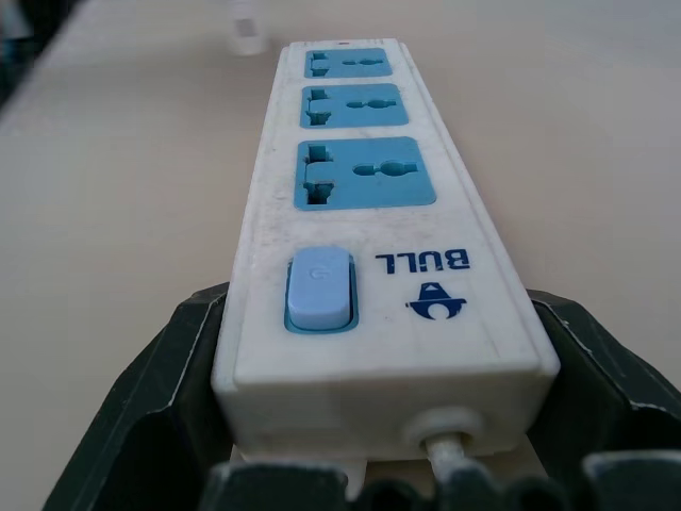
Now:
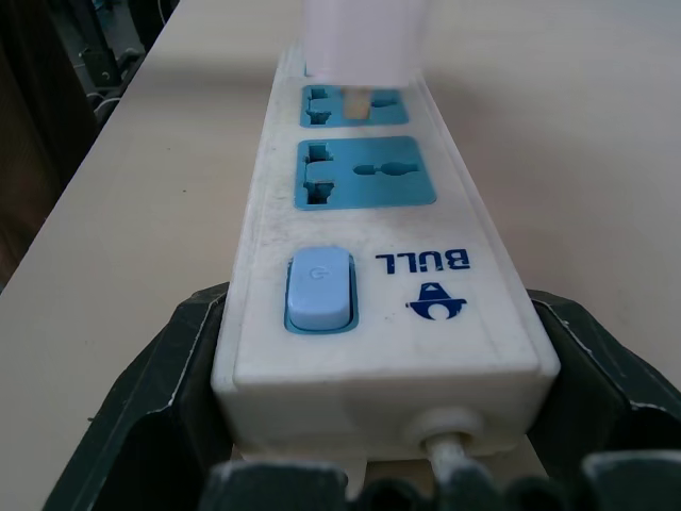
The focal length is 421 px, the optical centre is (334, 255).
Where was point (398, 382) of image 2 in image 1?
moved
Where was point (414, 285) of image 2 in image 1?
moved
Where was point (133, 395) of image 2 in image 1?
on the gripper
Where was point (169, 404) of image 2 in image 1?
on the gripper
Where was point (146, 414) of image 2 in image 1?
on the gripper
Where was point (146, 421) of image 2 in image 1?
on the gripper
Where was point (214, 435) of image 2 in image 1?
on the gripper
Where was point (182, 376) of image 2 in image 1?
on the gripper
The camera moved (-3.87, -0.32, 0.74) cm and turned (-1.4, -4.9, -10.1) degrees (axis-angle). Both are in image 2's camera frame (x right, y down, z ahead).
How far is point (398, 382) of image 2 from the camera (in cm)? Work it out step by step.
In image 1: it moved, so can't triangulate
Estimated depth ≈ 6.5 cm
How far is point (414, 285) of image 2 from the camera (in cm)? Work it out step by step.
In image 1: it moved, so can't triangulate
Estimated depth ≈ 7.5 cm
